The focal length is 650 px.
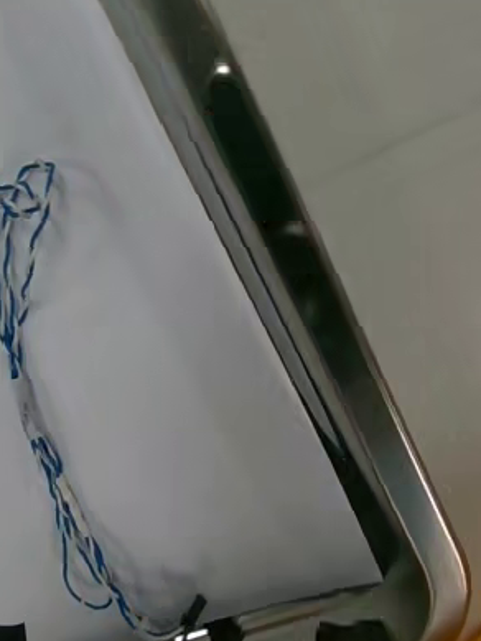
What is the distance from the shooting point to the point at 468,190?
6.86 inches

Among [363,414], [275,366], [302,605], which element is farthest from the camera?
[302,605]

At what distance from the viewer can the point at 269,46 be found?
0.16 meters

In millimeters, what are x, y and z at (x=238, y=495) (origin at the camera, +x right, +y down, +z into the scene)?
(-1, 53, 199)

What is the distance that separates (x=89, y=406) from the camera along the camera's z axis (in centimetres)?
19.0

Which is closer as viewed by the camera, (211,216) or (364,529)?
(211,216)

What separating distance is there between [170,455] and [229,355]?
0.122ft

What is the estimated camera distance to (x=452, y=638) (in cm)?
18.0

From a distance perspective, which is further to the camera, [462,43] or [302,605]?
[302,605]

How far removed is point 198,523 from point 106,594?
0.04 m

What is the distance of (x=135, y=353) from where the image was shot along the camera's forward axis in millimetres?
185

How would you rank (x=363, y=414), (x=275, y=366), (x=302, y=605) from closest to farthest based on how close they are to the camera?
(x=363, y=414) < (x=275, y=366) < (x=302, y=605)

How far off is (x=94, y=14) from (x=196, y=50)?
0.04 meters

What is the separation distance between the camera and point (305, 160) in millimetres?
171

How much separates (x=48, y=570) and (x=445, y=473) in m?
0.13

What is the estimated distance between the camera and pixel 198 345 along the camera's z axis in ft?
0.60

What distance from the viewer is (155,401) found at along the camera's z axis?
0.621ft

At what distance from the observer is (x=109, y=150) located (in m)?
0.17

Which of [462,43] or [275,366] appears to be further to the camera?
[275,366]

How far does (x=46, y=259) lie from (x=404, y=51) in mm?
106

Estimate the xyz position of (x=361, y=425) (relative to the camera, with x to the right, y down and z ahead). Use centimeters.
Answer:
(2.9, 2.5, 15.9)

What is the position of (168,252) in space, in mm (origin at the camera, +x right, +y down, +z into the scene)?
(-20, -18, 175)
